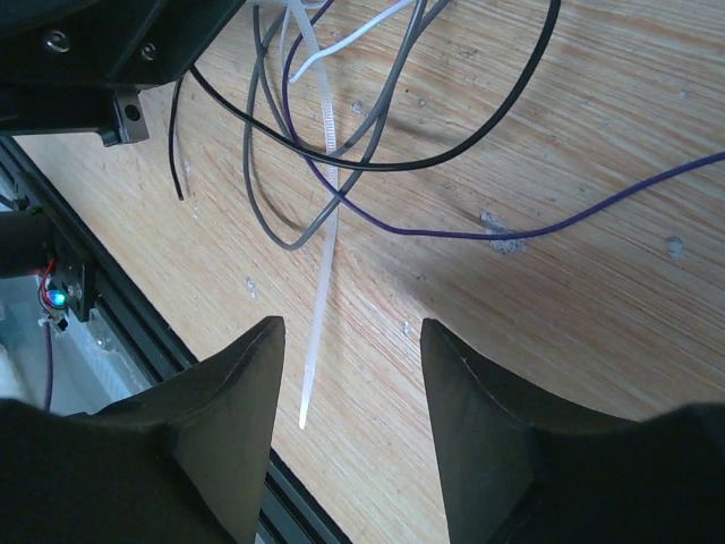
Input: From this vantage point, how far off is the surface at column 366, row 360?
Options: 0.72 m | 0.19 m | 0.37 m | 1.40 m
Output: 0.19 m
Input: depth check: the surface at column 223, row 452 vs the surface at column 82, row 83, which is farther
Options: the surface at column 82, row 83 | the surface at column 223, row 452
Output: the surface at column 82, row 83
Input: Tell me whether the surface at column 627, row 314 is closer to the camera than the surface at column 54, row 161.
Options: Yes | No
Output: Yes
Input: Work out how far the surface at column 471, row 103 is from the camera's viewpoint.
Options: 0.14 m | 0.22 m | 0.06 m | 0.09 m
Output: 0.14 m
Input: What's the distance to the surface at column 604, row 252 from the camera position?
Options: 0.27 m | 0.12 m
Output: 0.12 m
Input: Tell me the distance between the surface at column 54, row 161 and the surface at column 604, row 252.
Options: 0.47 m | 0.27 m
Output: 0.47 m
